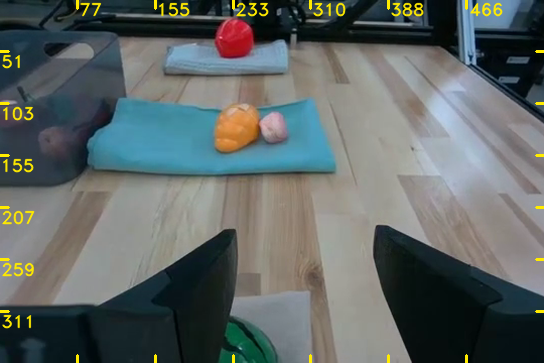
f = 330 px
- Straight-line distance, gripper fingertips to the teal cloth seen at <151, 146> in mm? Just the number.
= 255
